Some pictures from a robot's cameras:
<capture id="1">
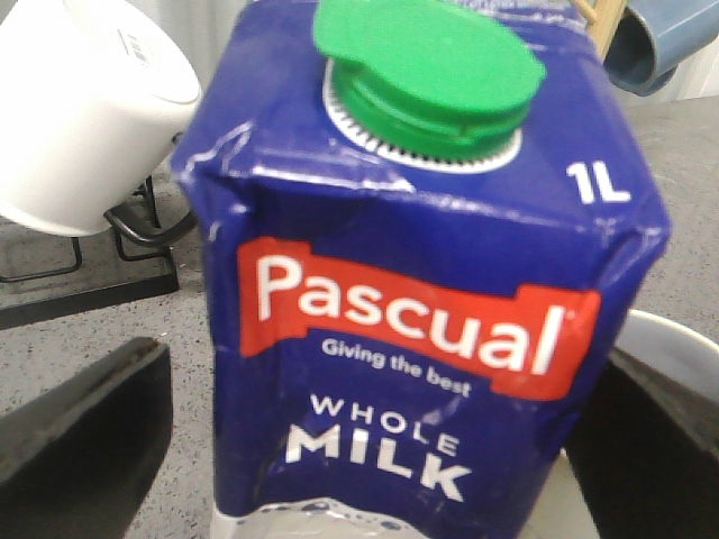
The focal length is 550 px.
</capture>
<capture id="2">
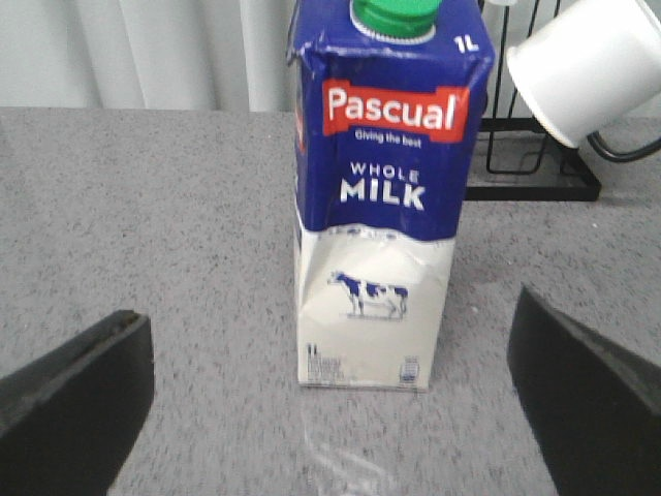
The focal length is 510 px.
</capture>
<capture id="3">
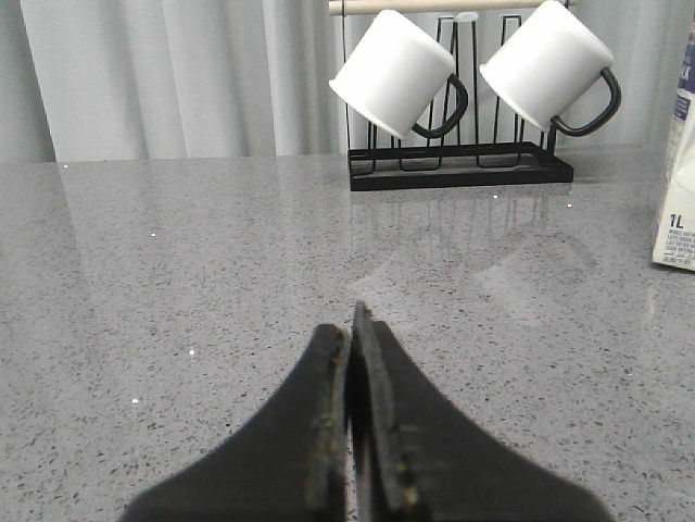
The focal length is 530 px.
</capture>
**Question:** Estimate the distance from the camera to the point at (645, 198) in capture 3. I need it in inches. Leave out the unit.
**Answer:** 19.3

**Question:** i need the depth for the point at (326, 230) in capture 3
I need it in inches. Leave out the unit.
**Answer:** 17.7

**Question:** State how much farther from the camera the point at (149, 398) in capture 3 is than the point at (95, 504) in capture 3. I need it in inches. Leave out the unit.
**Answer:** 2.2

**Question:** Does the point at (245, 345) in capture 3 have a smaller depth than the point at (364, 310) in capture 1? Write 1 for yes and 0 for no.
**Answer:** 0

